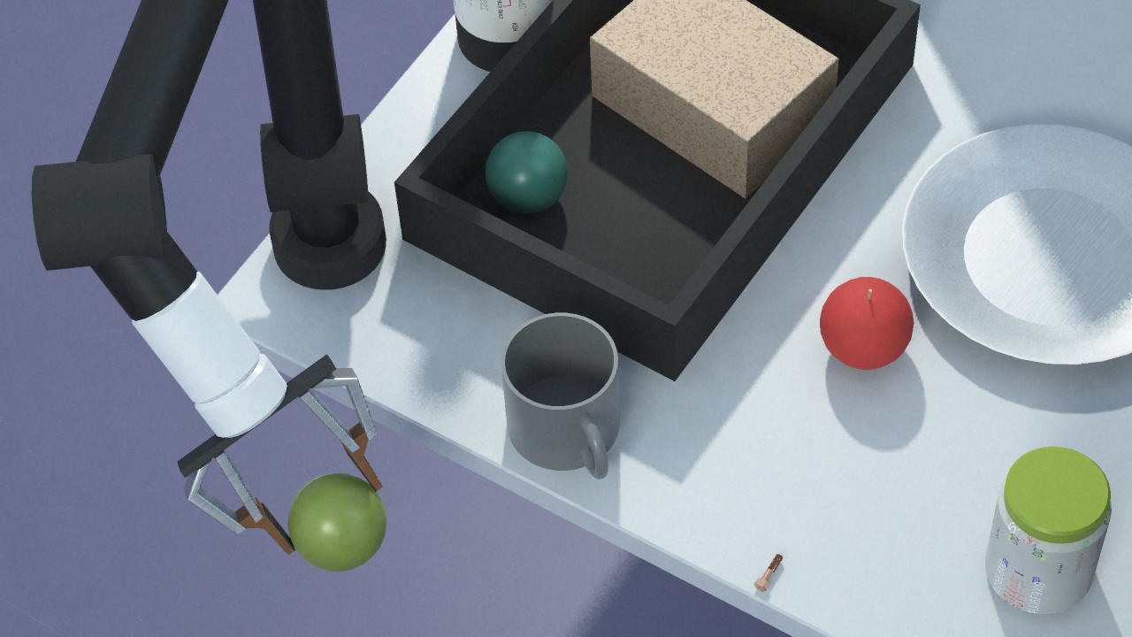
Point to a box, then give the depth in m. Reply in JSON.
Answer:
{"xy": [713, 82], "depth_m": 1.996}

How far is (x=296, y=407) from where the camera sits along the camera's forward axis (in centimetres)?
279.6

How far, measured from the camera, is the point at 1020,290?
195.8 cm

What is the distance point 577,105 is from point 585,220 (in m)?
0.122

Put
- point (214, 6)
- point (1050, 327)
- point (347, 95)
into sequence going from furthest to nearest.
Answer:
point (347, 95), point (1050, 327), point (214, 6)

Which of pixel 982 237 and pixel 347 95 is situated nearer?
pixel 982 237

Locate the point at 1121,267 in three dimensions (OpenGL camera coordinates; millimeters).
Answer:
(440, 40, -1967)

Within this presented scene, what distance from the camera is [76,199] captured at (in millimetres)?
1583

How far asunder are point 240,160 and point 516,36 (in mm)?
997

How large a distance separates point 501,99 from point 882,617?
534 mm

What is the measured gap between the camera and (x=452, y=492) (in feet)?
8.940

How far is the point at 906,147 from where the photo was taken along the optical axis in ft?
6.725

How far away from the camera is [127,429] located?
2.787 m

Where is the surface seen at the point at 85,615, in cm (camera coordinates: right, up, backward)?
(-51.3, -31.7, -265.2)

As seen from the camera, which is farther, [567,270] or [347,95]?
[347,95]

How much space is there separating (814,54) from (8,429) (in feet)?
3.901

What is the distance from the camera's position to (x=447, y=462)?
2748mm

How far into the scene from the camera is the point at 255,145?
301.8 centimetres

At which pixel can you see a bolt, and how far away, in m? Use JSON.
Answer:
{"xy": [768, 574], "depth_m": 1.815}
